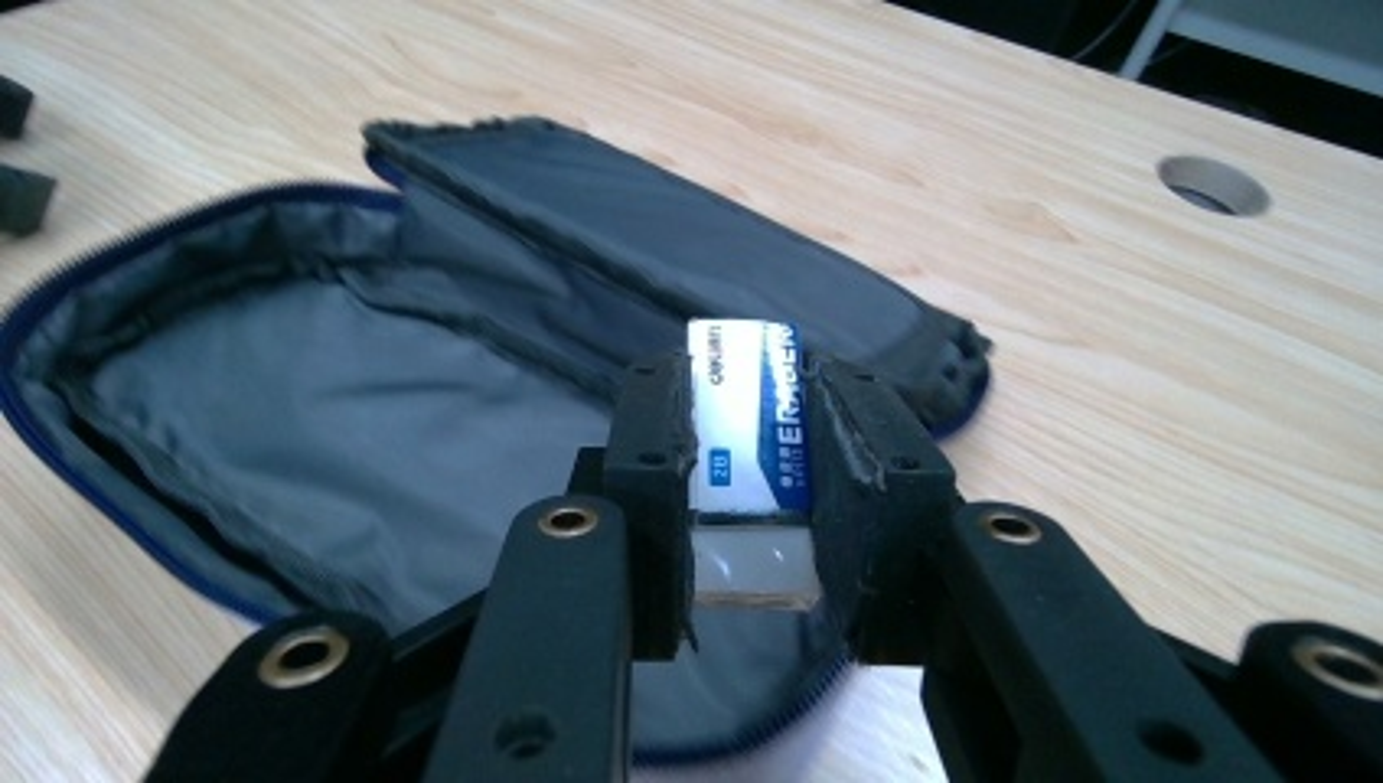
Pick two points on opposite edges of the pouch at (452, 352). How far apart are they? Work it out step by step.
True size ~ 21.8 cm
Endpoints: (79, 490), (787, 230)
Apparent size = sqrt((787 - 79)**2 + (490 - 230)**2) = 754 px
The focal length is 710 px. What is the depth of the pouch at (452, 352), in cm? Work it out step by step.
Depth = focal length * true size / apparent size = 710 * 21.8 / 754 = 20.5 cm
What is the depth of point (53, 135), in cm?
29.8
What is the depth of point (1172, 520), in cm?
21.3
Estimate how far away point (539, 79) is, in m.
0.354
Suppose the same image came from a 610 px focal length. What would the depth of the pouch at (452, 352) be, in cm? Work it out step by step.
Depth = focal length * true size / apparent size = 610 * 21.8 / 754 = 17.6 cm
